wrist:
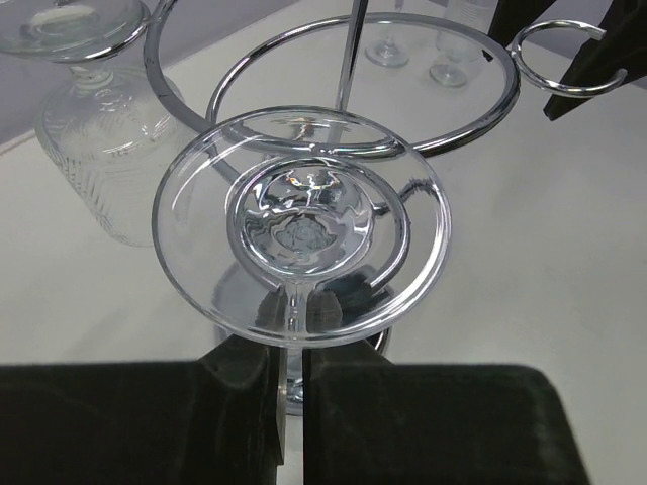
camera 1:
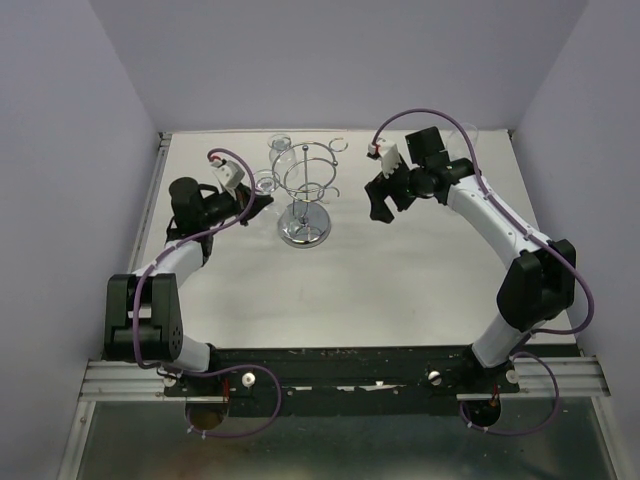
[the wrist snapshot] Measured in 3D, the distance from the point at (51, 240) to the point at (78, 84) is 24.8 centimeters.
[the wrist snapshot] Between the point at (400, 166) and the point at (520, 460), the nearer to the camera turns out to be the point at (520, 460).
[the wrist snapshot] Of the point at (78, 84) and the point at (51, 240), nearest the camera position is the point at (78, 84).
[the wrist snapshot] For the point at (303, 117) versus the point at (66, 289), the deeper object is the point at (66, 289).
